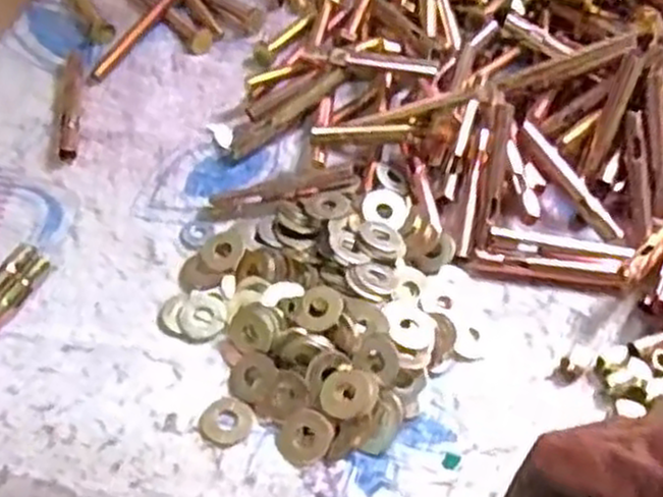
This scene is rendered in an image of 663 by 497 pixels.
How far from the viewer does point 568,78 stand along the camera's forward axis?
1.658 ft

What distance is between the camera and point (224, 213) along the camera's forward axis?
1.513 feet

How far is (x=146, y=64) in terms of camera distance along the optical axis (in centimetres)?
52.1

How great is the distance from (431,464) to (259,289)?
123mm

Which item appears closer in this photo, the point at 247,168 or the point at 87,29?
the point at 247,168

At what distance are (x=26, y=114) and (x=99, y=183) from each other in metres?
0.07

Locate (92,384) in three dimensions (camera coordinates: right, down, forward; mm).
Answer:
(-118, 67, 399)

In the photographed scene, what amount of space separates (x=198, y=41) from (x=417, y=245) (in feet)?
0.69

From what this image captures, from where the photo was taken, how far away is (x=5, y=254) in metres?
0.44

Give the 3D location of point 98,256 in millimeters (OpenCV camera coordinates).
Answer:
(-129, 4, 446)

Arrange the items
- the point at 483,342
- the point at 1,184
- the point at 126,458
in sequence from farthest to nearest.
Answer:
1. the point at 1,184
2. the point at 483,342
3. the point at 126,458

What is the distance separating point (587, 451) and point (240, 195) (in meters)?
0.26

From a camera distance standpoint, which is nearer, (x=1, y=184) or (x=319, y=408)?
(x=319, y=408)

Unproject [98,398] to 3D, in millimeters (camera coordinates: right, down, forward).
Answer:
(-114, 74, 395)

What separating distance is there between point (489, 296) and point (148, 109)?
237mm

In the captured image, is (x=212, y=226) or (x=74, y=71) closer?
(x=212, y=226)

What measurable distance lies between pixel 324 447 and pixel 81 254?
0.18 m

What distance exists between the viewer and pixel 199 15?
0.56 metres

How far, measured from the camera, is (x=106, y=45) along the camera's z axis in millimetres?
529

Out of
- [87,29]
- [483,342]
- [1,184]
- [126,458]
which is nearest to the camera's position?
[126,458]

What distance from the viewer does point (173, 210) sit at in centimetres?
46.8

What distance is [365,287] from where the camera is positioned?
0.41 meters

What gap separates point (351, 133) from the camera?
472 millimetres
